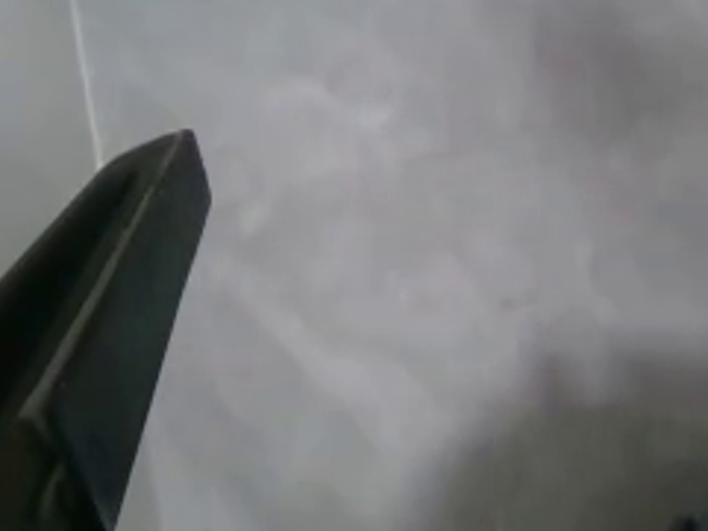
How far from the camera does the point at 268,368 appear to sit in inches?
29.17

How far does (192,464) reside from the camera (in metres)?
0.731

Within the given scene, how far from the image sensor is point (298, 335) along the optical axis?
74.3 centimetres

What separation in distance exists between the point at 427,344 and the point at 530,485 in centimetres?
12.7

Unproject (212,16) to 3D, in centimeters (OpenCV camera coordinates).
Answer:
(-11.4, -20.8, 80.0)

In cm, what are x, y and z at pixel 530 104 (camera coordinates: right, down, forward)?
(14.4, -13.2, 75.7)

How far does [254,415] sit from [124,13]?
34.7 centimetres

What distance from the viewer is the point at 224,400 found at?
73.9 cm

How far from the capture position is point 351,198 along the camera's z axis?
29.99 inches

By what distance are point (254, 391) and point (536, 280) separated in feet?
0.747

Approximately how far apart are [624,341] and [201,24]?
16.81 inches

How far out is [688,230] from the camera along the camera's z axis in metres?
0.712

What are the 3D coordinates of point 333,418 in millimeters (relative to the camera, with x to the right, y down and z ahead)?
(-12, 111, 725)

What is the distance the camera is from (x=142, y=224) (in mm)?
118

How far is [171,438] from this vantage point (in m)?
0.735

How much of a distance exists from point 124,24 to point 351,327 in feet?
1.032

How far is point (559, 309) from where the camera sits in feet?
2.346

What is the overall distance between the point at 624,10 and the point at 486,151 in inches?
6.67
